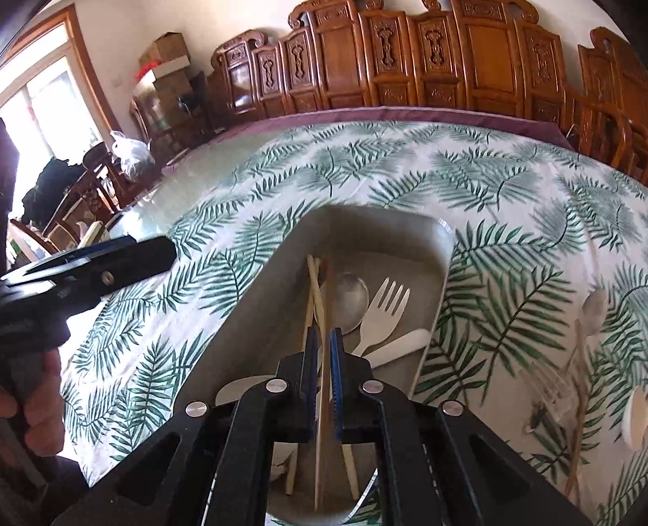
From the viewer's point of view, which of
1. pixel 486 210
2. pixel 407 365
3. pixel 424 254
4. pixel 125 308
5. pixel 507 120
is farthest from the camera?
pixel 507 120

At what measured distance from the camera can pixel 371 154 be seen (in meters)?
0.387

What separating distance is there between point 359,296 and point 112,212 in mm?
1584

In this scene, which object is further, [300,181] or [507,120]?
[507,120]

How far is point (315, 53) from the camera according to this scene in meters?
0.984

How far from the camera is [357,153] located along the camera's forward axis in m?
0.403

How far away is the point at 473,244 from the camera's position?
214 mm

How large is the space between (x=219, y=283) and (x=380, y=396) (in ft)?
0.780

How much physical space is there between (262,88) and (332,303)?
5.095 ft

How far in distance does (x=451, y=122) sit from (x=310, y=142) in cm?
56.7

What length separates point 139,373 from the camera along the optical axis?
202 millimetres

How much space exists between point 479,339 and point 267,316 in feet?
0.520

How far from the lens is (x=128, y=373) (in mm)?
205

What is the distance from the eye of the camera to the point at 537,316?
148mm

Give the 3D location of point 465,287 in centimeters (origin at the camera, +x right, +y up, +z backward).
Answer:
(11.6, -1.9, -18.7)

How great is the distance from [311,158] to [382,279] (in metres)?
0.306

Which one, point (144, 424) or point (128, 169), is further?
point (128, 169)

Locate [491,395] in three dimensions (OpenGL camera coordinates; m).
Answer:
(0.111, -0.086, -0.126)

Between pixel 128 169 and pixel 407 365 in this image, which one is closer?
pixel 407 365

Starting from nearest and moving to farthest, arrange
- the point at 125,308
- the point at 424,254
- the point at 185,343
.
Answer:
the point at 424,254 → the point at 185,343 → the point at 125,308

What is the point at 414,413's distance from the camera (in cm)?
6.0

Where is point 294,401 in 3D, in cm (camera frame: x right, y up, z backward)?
(-0.9, -4.3, -7.1)

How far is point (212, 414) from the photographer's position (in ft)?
0.200
